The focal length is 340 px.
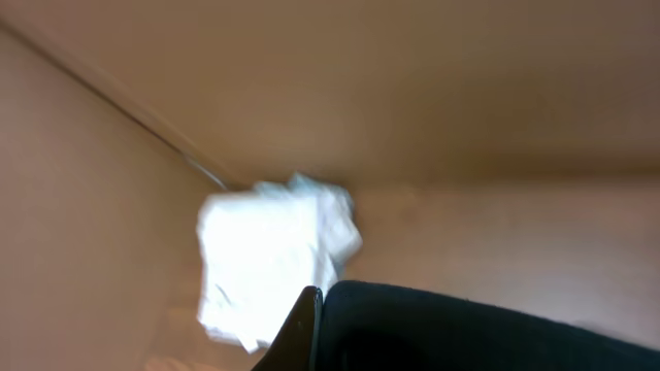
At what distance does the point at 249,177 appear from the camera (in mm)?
733

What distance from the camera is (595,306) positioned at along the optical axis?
1.501 ft

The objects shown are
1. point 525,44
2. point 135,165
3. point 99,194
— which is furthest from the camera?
point 135,165

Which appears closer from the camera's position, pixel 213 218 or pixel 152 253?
pixel 213 218

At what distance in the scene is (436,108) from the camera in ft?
1.477

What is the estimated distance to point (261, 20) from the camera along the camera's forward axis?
1.200ft

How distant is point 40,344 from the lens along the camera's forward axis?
1.622 ft

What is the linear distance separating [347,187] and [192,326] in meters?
0.411

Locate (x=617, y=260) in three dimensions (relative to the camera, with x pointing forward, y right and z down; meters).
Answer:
(0.478, 0.412, 0.107)

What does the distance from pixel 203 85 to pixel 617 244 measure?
0.646 metres

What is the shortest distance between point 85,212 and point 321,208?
1.287ft

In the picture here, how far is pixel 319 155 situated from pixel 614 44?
415 millimetres

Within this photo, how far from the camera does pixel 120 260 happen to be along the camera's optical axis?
23.70 inches

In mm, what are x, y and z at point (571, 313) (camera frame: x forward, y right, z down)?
(462, 335, 178)

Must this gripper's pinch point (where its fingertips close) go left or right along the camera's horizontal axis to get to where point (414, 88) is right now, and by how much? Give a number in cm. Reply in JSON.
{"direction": "right", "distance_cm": 10.6}

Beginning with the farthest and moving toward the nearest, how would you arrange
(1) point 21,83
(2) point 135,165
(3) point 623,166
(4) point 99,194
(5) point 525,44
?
(2) point 135,165 > (4) point 99,194 > (3) point 623,166 > (1) point 21,83 > (5) point 525,44

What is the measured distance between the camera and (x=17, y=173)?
46.8 cm

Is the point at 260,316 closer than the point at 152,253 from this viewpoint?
Yes

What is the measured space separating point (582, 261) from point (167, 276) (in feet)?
2.442

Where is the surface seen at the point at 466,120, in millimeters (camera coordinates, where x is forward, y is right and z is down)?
(463, 188, -92)

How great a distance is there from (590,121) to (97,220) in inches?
29.99

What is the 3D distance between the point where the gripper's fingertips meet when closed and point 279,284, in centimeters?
45.9

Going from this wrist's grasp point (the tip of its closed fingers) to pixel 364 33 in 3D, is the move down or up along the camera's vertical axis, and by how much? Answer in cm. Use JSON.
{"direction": "up", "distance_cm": 20.0}

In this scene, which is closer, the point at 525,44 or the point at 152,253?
the point at 525,44

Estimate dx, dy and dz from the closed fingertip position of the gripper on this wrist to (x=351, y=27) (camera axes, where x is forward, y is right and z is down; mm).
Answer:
(264, 22, -205)

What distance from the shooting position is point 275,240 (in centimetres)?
58.0

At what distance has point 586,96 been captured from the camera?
1.301ft
